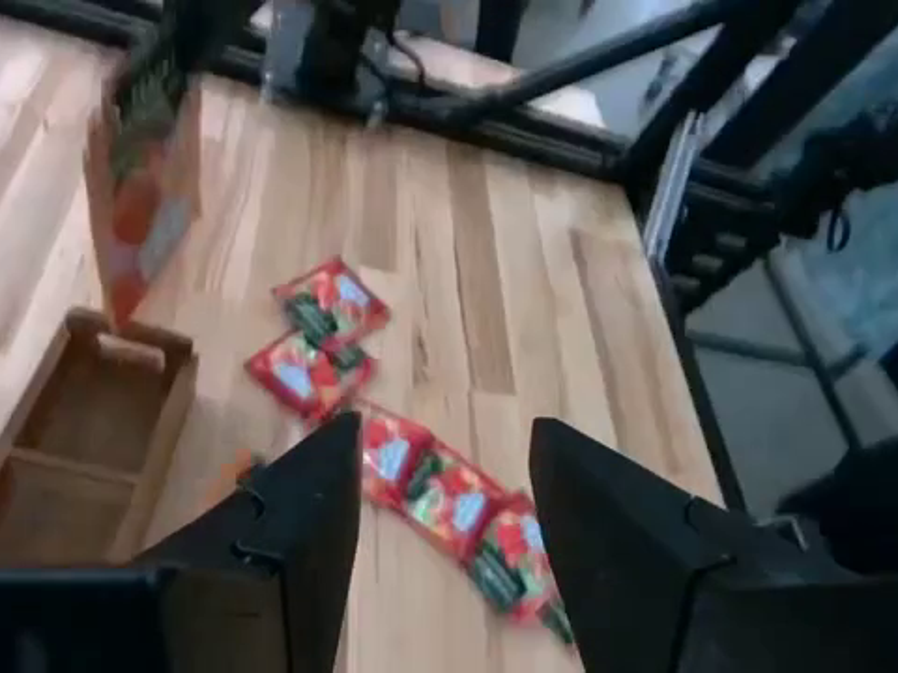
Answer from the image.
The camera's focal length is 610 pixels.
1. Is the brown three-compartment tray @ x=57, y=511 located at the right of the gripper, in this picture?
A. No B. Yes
A
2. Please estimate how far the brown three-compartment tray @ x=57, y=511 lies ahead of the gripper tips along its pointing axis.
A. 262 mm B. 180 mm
B
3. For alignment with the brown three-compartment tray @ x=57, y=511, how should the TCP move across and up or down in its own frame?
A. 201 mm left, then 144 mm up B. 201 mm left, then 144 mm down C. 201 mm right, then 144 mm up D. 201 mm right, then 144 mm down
B
